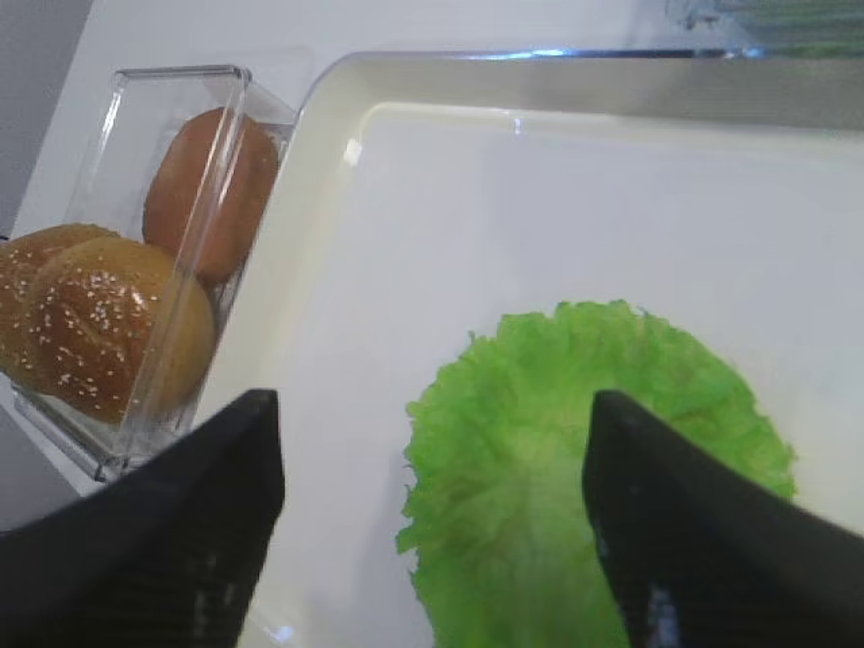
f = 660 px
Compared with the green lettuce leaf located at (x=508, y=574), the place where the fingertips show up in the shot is higher.
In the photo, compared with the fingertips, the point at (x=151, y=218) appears higher.
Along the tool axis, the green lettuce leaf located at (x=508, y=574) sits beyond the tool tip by 4.3cm.
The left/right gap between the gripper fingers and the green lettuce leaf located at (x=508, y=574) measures 2.2cm right.
